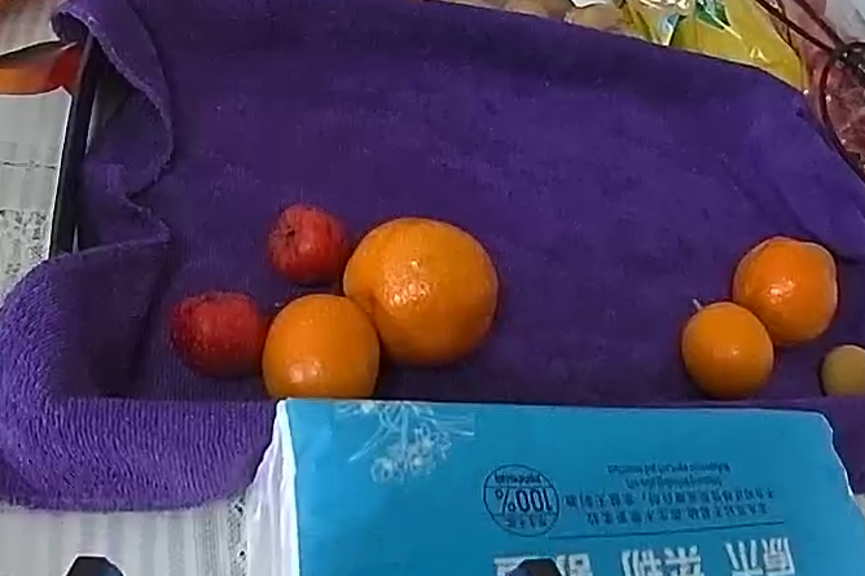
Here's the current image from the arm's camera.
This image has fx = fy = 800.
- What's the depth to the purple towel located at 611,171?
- Close to 32 cm.
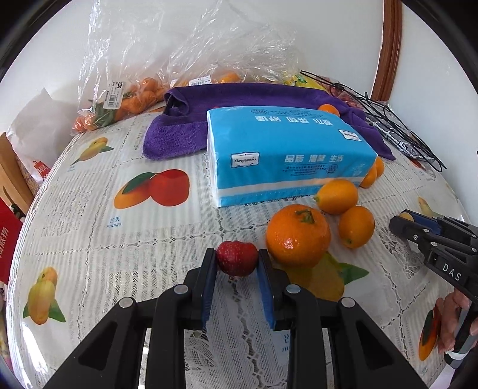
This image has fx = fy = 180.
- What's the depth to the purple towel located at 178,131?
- Close to 18 cm.
